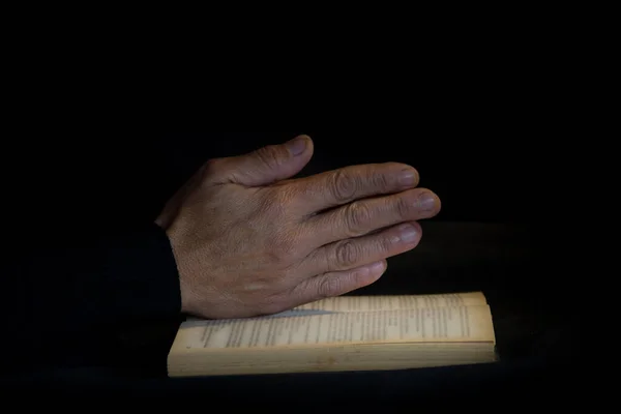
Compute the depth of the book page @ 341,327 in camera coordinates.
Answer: 0.817 m
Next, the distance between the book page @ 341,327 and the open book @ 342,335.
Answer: 0.014 m
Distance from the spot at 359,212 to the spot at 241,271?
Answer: 0.086 m
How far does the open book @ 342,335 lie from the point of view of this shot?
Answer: 0.804 m
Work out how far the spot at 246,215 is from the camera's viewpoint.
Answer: 0.851 m
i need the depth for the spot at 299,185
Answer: 0.846 m
